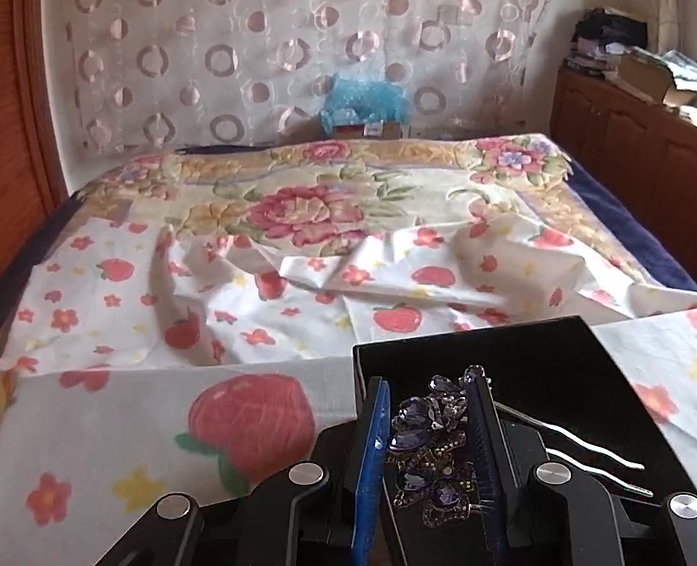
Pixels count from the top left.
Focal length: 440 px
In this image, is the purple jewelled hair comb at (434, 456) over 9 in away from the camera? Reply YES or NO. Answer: NO
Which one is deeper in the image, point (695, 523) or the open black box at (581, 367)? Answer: open black box at (581, 367)
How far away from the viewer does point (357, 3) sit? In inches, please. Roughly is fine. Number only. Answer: 64
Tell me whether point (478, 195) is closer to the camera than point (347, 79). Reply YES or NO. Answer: YES
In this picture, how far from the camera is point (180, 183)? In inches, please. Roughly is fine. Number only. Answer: 44
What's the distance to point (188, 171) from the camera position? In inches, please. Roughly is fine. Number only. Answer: 46
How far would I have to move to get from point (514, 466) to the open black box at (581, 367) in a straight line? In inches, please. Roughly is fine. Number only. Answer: 6
